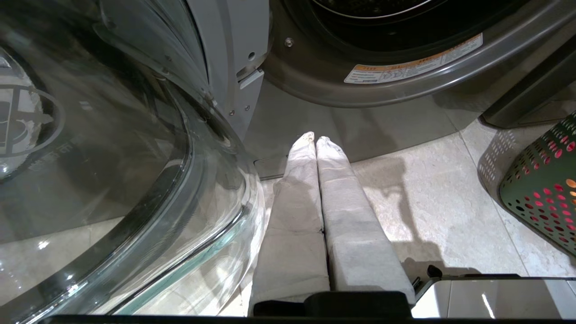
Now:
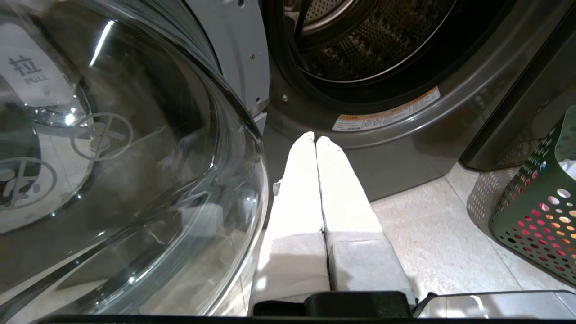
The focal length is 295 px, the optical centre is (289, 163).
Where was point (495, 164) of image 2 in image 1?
[517, 122]
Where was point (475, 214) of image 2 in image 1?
[485, 176]
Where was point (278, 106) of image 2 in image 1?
[280, 53]
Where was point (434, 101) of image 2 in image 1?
[474, 51]
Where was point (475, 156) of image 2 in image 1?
[497, 113]
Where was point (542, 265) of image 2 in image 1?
[544, 234]
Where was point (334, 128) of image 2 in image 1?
[346, 80]
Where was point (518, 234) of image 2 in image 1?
[530, 204]
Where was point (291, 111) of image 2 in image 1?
[296, 58]
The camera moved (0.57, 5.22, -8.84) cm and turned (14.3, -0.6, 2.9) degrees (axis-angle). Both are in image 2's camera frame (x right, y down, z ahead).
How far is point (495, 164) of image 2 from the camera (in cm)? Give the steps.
Match in image 1: (517, 122)
Lens distortion: small
With the camera's turn undone = (517, 122) rotated by (-14.3, 0.6, -2.9) degrees = (520, 184)
Shift in x = 520 - 495 = 25 px
Pixels from centre = 520 - 289 = 231 px
Depth = (focal length * move right - pixels from centre * move ahead) / shift = (295 * 0.57 - 231 * (-8.84)) / 25 = (168.15 - (-2042.04)) / 25 = 2210.19 / 25 = 88.4 cm
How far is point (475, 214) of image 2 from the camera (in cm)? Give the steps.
Match in image 1: (485, 176)
Lens distortion: small
With the camera's turn undone = (485, 176) rotated by (-14.3, 0.6, -2.9) degrees = (500, 242)
Shift in y = 242 - 214 = 28 px
Pixels from centre = 242 - 163 = 79 px
Depth = (focal length * move down - pixels from centre * move ahead) / shift = (295 * 5.22 - 79 * (-8.84)) / 28 = (1539.9 - (-698.36)) / 28 = 2238.26 / 28 = 79.9 cm
